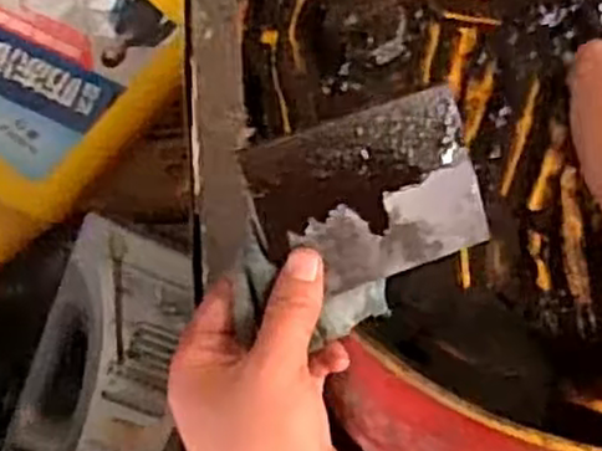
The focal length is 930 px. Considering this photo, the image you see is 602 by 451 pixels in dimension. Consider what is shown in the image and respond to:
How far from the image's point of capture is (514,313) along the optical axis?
0.583m

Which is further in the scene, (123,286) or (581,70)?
(123,286)

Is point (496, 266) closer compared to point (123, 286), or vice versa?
point (496, 266)

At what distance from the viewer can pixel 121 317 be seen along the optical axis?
697mm

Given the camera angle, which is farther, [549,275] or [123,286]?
[123,286]

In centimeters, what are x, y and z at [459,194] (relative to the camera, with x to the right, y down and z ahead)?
(7.1, -1.4, 40.7)

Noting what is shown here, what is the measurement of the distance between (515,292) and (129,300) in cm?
28.5

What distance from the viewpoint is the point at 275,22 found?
26.01 inches

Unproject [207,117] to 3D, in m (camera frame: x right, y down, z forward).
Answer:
(-0.048, -0.057, 0.493)

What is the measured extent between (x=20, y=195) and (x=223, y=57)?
0.269 metres

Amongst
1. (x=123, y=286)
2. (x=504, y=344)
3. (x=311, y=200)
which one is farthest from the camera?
(x=123, y=286)

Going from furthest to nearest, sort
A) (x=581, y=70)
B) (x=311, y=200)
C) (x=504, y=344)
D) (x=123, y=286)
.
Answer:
(x=123, y=286) > (x=504, y=344) > (x=581, y=70) > (x=311, y=200)

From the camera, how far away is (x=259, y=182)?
386mm

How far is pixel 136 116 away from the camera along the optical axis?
0.724m

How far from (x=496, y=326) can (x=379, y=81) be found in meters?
0.187

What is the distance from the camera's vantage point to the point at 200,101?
50.0cm

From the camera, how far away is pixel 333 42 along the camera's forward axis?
25.18 inches

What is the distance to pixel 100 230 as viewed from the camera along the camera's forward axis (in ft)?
2.264

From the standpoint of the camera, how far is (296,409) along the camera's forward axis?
35.2cm

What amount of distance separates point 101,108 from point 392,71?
0.228 metres

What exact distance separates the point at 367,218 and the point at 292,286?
0.045 metres

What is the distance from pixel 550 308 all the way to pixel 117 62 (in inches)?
14.45

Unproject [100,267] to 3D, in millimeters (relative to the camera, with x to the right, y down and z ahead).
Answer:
(-145, 31, 694)
